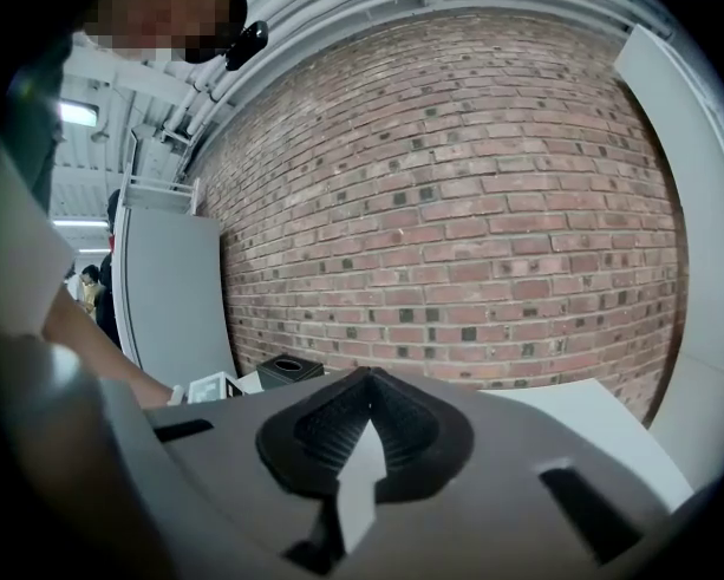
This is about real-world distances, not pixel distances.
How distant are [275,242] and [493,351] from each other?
89.3cm

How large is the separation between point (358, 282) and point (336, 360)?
12.32 inches

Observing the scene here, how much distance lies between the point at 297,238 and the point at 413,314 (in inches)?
20.52

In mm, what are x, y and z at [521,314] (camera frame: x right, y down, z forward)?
(429, 72, 381)

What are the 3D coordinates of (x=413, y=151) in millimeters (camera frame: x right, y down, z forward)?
(157, -424, 446)

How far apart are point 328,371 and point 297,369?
19.4cm

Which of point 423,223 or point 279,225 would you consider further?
point 279,225

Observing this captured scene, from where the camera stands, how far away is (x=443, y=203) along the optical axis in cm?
43.7

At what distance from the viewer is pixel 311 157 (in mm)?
604

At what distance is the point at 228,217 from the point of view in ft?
2.968

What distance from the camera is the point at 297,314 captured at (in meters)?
0.708

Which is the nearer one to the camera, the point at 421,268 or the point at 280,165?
the point at 421,268

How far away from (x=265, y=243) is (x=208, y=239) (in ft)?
1.301

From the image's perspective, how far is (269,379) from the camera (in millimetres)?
498

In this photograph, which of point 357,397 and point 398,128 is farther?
point 398,128

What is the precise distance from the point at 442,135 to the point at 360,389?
0.654 m

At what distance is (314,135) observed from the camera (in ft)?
1.927

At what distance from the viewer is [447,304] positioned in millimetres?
467

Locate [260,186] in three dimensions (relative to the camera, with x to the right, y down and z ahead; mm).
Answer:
(-517, -517, 750)

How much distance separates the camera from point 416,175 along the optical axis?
45.6 cm

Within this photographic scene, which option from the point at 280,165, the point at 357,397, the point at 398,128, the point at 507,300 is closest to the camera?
the point at 357,397

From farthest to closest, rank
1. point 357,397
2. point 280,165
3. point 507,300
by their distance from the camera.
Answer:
point 280,165
point 507,300
point 357,397

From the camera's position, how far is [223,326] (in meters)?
0.865
